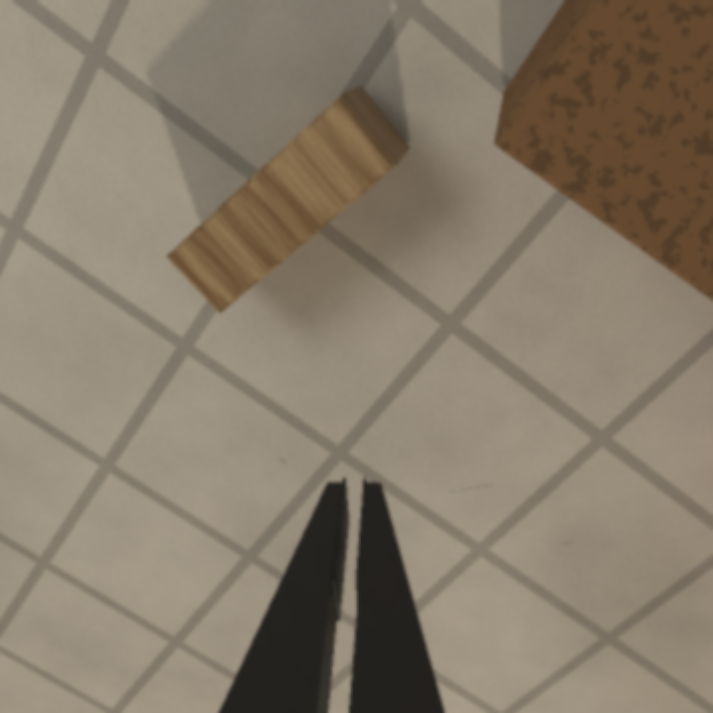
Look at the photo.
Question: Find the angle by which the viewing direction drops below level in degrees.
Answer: 62

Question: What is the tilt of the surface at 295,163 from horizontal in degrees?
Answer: 0

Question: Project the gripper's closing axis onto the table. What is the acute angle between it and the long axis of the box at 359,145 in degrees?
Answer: 41

